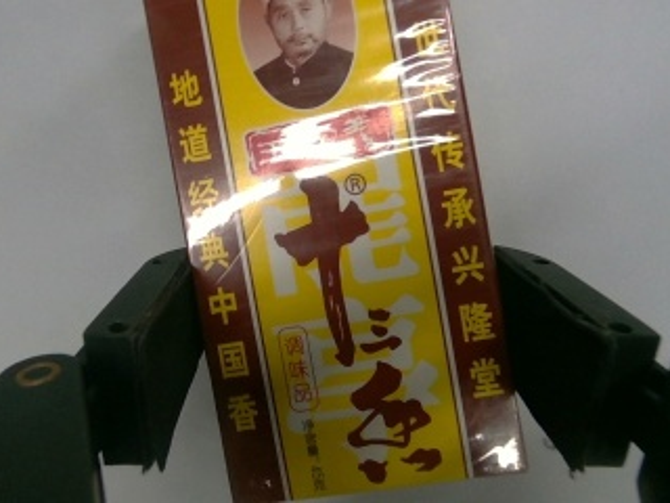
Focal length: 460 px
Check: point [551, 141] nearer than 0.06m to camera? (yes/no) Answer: no
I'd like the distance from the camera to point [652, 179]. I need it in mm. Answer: 112mm, roughly.
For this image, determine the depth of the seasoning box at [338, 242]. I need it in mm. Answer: 88mm from the camera.
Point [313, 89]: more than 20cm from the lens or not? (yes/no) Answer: no
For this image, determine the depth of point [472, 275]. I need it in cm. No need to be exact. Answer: It's about 9cm away.
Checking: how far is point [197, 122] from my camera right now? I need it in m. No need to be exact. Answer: It's 0.09m away.
